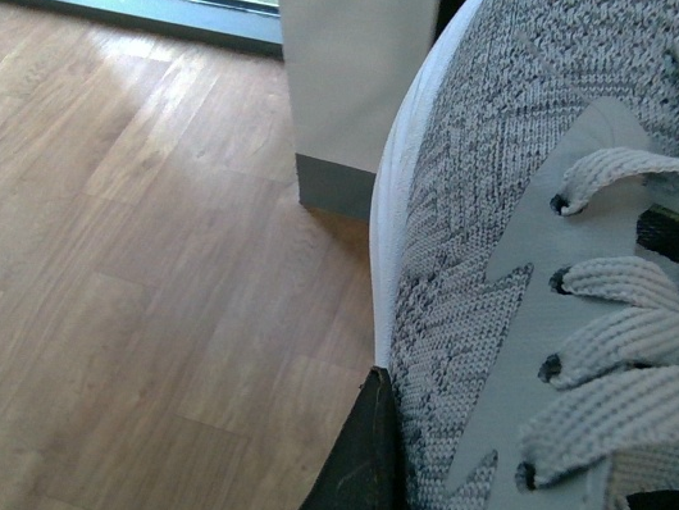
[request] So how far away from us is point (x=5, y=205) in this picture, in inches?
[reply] About 32.7 in.
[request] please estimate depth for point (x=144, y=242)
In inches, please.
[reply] Somewhere near 30.7 in.
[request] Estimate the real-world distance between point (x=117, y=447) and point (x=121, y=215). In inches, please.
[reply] About 14.4 in apart.
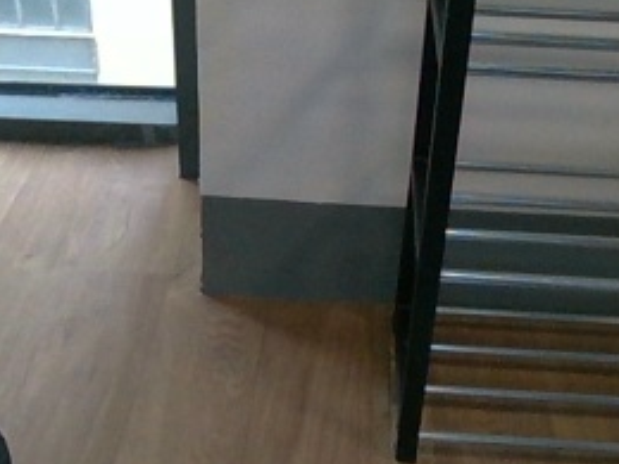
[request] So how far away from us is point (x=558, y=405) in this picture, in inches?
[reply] About 33.0 in.
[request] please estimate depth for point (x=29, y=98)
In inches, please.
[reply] Somewhere near 56.2 in.
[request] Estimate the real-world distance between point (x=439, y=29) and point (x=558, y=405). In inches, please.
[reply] About 15.6 in apart.
